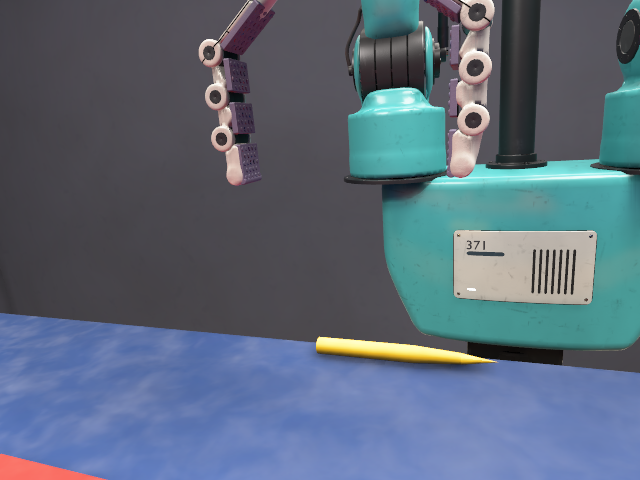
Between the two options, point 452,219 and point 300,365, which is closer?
point 300,365

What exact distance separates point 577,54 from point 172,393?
137.4 centimetres

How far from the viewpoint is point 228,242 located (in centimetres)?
176.3

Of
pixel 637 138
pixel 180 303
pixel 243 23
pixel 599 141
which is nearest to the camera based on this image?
pixel 243 23

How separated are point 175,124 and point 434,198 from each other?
136.1 centimetres

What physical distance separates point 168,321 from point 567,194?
69.88 inches

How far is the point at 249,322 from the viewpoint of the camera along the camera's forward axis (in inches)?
71.87

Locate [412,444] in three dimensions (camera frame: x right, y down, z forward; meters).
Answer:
(0.061, 0.135, 0.291)

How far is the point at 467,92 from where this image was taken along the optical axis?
213 millimetres

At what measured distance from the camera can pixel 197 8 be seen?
5.133 feet

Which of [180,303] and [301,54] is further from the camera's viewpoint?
[180,303]

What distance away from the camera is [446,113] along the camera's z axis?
138.2cm

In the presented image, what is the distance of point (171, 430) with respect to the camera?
0.323 metres

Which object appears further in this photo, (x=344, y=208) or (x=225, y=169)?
(x=225, y=169)

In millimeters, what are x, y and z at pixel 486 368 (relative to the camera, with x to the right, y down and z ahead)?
(142, 110, 374)

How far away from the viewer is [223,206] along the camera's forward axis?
5.675 feet

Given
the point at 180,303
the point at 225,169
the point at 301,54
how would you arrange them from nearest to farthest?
the point at 301,54 → the point at 225,169 → the point at 180,303

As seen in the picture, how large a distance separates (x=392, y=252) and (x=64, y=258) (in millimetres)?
1927

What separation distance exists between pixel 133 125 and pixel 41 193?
25.29 inches

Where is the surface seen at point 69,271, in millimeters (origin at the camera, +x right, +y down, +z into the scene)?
(-1196, 150, 2095)

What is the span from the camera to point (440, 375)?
1.209 ft

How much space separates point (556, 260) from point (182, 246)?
1542 millimetres

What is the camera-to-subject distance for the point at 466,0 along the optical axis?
0.679 ft
